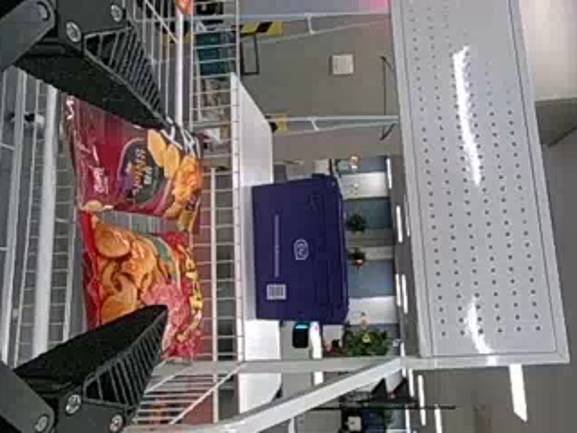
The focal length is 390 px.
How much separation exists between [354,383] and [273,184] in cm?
108.0

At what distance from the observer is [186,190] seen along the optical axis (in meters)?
0.50

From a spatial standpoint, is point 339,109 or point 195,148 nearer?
point 195,148

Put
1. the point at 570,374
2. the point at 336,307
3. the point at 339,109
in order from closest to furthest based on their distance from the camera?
the point at 336,307, the point at 339,109, the point at 570,374

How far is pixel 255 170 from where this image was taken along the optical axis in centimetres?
155.6

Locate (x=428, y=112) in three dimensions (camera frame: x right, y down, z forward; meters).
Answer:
(0.209, -0.155, 0.570)

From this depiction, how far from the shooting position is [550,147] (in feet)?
8.99

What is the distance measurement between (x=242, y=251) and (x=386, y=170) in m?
5.50

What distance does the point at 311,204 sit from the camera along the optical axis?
1.41m

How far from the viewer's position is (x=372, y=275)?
7152mm

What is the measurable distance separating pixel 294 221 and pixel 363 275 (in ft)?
19.78

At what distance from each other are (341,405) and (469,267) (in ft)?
20.07

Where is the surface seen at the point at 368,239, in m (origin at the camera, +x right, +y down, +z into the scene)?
(1.436, 0.403, 6.918)

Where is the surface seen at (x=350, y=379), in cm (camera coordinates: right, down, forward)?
(6.8, 17.8, 42.3)

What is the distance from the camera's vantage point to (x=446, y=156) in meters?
0.56

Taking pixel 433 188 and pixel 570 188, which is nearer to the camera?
pixel 433 188

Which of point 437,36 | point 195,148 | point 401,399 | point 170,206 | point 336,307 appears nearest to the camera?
point 170,206

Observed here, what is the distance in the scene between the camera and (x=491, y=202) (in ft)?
1.77

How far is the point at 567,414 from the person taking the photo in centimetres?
270.8

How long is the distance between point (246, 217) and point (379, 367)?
1013 millimetres

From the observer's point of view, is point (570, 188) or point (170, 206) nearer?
point (170, 206)

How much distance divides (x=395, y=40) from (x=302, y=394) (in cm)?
51.6

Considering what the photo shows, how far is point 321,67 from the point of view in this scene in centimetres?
236.3
